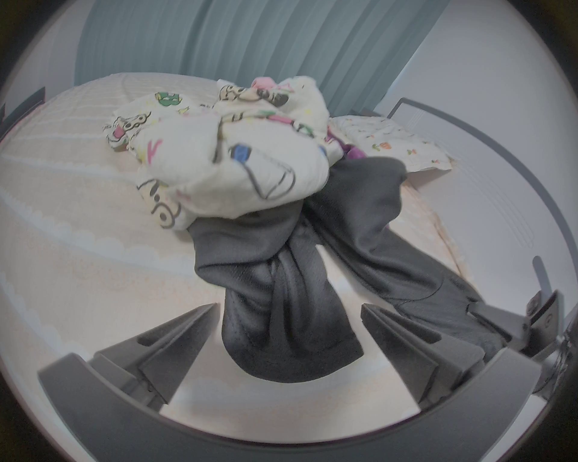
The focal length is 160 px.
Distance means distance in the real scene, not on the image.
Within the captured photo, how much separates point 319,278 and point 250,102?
5.47 inches

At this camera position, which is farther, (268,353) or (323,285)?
(323,285)

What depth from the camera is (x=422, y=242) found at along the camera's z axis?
0.30 meters

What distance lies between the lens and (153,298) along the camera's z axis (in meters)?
0.07

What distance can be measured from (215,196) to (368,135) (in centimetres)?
78.3

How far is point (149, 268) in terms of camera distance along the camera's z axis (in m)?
0.08

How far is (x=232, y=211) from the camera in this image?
76mm

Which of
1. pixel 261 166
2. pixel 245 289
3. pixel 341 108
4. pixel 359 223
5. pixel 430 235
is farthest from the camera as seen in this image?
pixel 341 108

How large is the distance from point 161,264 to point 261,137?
10.2 centimetres

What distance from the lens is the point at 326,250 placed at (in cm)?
15.8

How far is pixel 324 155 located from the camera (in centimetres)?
9.1

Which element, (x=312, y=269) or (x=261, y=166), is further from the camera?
(x=312, y=269)

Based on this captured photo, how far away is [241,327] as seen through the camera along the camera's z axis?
0.258ft

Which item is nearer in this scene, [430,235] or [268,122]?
[268,122]

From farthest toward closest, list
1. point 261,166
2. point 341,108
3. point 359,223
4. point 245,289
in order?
point 341,108
point 359,223
point 245,289
point 261,166

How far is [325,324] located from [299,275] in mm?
36

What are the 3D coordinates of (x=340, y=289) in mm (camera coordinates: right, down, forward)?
(48, 54, 135)

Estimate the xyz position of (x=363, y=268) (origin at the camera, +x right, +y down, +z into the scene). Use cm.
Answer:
(6.1, 3.0, 11.8)

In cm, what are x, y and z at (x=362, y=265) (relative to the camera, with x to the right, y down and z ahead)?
(6.0, 2.8, 11.8)

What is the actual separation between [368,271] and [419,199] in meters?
0.69

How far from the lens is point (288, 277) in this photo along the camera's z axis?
9.8 centimetres

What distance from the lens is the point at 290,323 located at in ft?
0.28

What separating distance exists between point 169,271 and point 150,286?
16 mm
